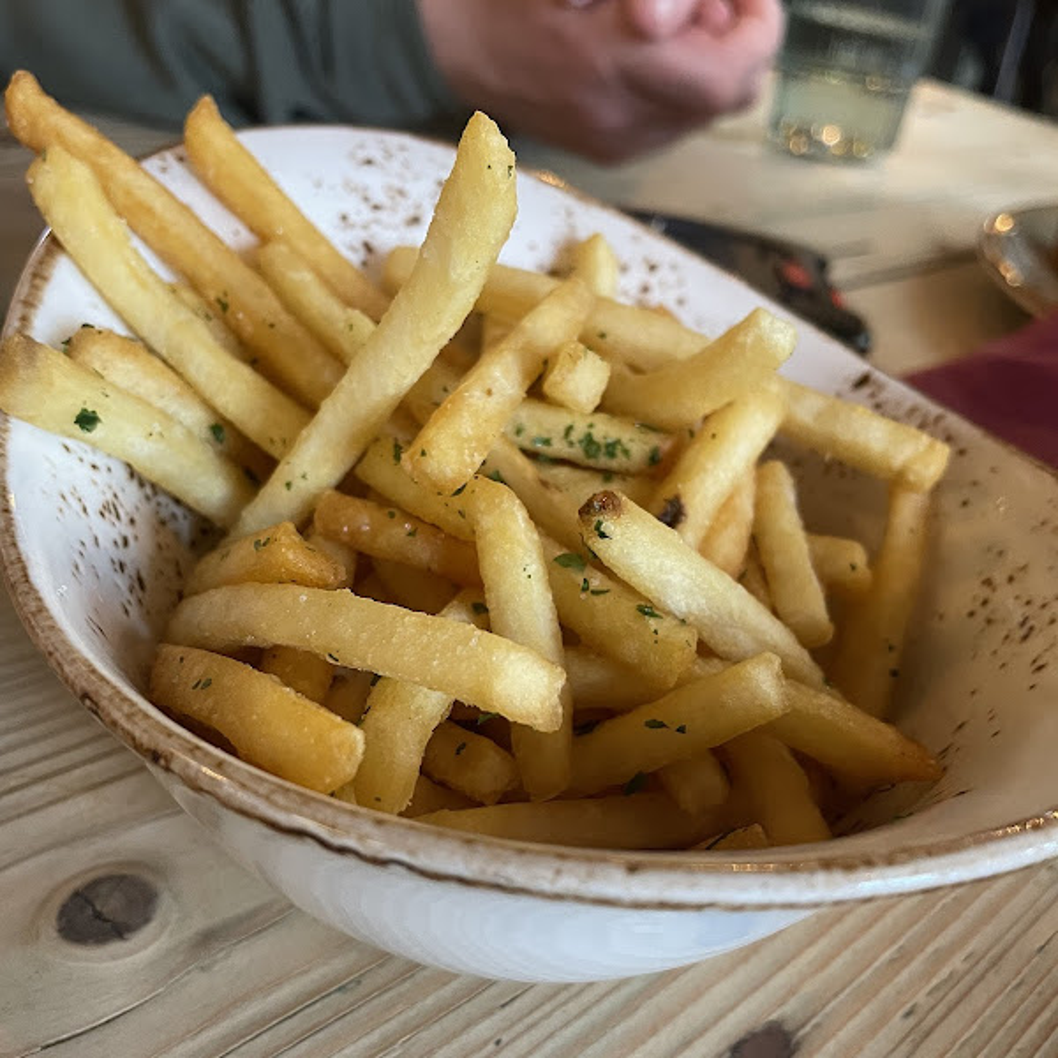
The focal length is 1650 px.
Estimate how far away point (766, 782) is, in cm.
33.1
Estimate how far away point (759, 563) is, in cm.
37.9
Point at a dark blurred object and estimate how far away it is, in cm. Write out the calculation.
Location: (769, 272)
Edge pixels: (628, 210), (870, 332)
Span in pixels = sqrt((870 - 628)**2 + (332 - 210)**2) = 271 px
Physical span ~ 8.9 cm
Distance = focal length * physical span / span in pixels = 1650 * 8.9 / 271 = 54.2 cm
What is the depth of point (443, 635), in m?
0.304
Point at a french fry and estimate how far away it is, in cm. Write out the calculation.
Location: (402, 327)
Edge pixels: (251, 531), (512, 154)
Span in pixels = sqrt((512 - 251)**2 + (531 - 154)**2) = 459 px
Physical span ~ 9.2 cm
Distance = focal length * physical span / span in pixels = 1650 * 9.2 / 459 = 33.1 cm
